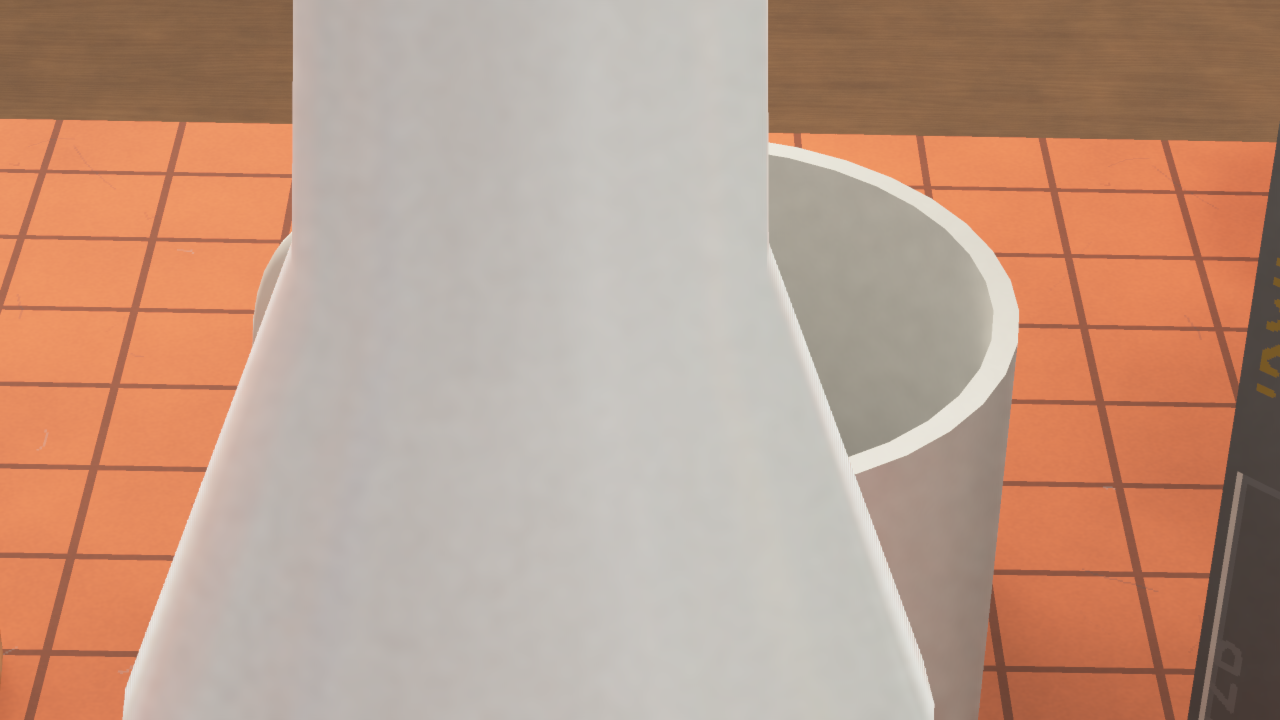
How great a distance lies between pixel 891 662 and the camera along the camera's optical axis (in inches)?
8.55

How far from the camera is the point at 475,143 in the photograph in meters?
0.184

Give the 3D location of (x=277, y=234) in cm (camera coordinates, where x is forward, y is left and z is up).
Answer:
(54.7, 6.5, 2.2)

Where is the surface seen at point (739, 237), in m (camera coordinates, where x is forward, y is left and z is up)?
(0.196, -0.006, 0.008)

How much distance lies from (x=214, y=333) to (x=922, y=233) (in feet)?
0.584

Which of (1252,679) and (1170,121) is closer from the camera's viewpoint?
(1252,679)

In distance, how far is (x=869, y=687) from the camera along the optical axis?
21.3 centimetres

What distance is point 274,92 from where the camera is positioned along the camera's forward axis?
1.868m

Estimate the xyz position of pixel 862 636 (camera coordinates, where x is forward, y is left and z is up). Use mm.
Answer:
(212, -15, -19)

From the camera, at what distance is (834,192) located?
0.386 meters

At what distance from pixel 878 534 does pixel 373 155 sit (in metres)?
0.158

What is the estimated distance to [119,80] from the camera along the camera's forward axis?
1877 millimetres

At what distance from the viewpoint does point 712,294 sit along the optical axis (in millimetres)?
196

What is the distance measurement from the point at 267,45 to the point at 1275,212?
1.602m

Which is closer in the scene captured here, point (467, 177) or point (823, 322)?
point (467, 177)

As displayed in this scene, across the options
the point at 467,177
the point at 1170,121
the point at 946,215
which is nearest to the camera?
the point at 467,177

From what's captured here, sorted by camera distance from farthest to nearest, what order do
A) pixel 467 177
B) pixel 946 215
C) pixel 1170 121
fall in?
pixel 1170 121, pixel 946 215, pixel 467 177

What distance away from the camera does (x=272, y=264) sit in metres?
0.407

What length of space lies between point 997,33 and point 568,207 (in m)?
1.793

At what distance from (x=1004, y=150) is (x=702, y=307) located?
39.0 cm

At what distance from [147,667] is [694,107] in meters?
0.063

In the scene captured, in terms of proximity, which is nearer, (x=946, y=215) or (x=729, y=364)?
(x=729, y=364)

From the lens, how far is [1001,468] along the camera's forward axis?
359 mm
